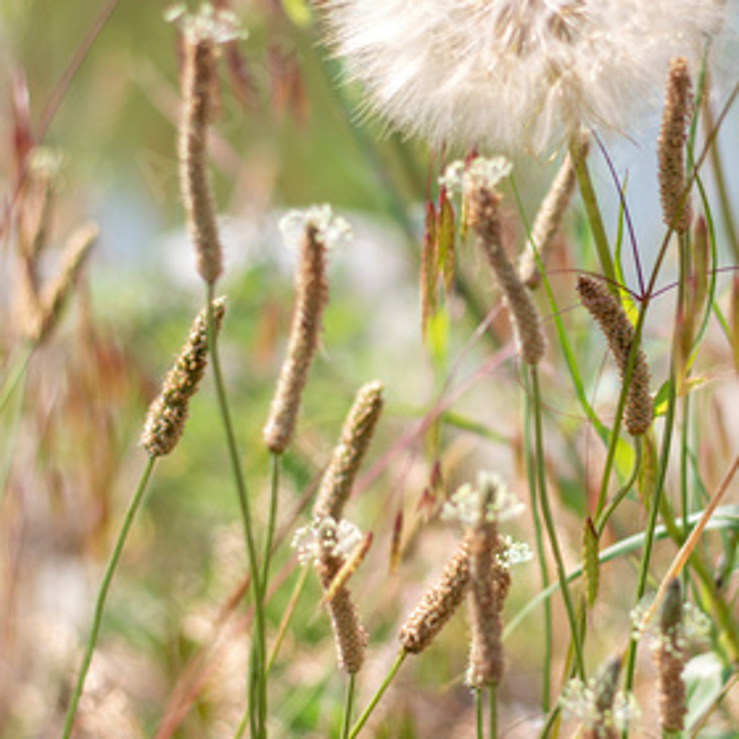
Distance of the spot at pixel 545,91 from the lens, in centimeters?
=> 45.9 centimeters
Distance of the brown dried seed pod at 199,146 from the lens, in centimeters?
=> 40.3 centimeters
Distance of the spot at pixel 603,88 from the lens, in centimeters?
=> 45.4 centimeters
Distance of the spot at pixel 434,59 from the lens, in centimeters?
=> 46.6 centimeters
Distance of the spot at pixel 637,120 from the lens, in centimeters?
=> 46.1 centimeters
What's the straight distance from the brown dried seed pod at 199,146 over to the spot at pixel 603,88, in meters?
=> 0.091 meters
